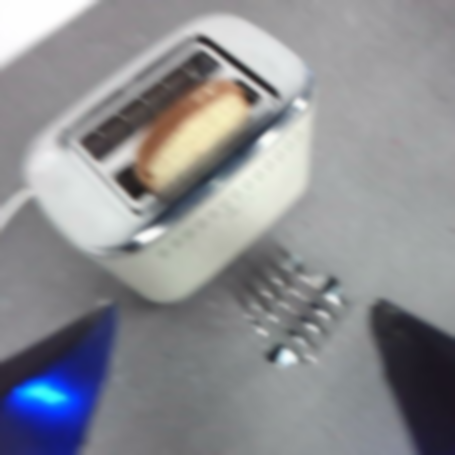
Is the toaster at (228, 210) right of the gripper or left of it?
left

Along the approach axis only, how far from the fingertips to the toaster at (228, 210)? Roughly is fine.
251 millimeters

